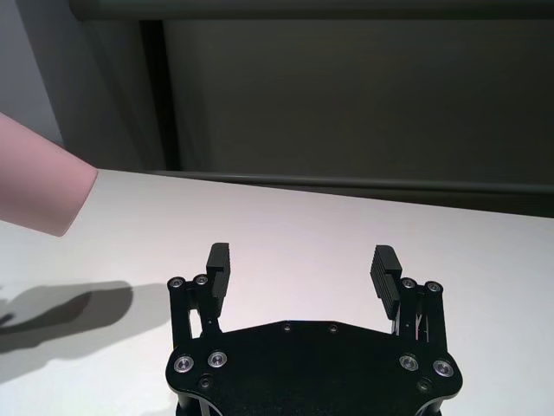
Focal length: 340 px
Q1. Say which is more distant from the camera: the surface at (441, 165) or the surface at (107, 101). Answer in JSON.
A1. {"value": "surface at (441, 165)"}

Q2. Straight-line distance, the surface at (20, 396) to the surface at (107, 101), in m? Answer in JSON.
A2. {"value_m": 0.654}

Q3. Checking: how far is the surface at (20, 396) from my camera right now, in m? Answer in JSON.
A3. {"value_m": 0.229}

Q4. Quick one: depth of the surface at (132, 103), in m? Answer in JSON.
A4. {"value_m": 0.839}

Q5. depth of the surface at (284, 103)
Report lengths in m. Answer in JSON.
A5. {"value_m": 0.878}

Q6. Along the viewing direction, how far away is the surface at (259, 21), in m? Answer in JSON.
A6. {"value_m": 0.784}

